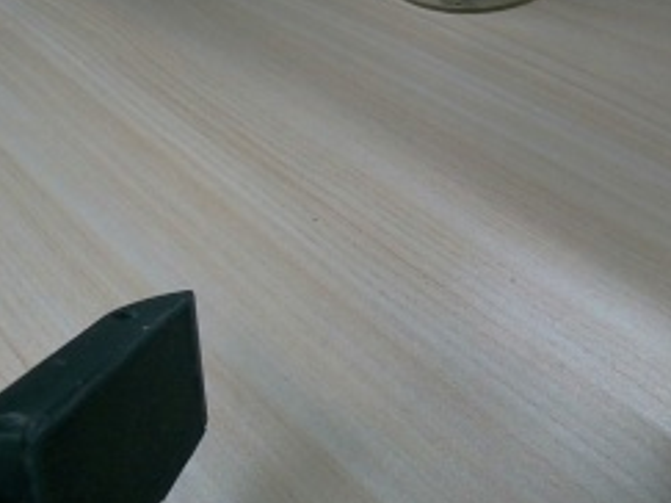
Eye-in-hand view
Point 164,263 further away than point 291,363? Reply YES or NO. YES.
between point 219,131 and point 37,333 which is further from camera Point 219,131 is further.
How much more distant than point 658,454 is point 445,40? Looks like 8.2 cm.
Depth reading at point 608,230? About 13.0 cm from the camera.
Between point 37,333 and point 291,363, how far is it? Somewhere around 5.7 cm.
